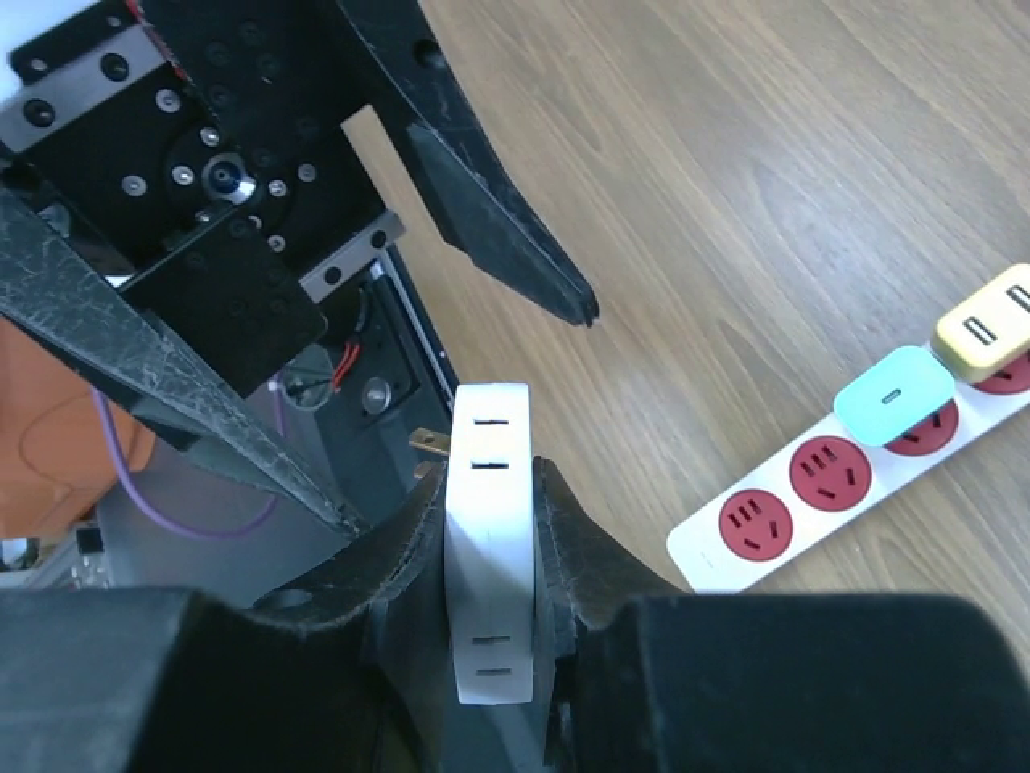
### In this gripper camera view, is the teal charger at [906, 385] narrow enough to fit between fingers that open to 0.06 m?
Yep.

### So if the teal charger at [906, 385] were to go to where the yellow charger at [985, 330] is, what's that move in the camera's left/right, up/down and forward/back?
Right 0.022 m, up 0.021 m, back 0.013 m.

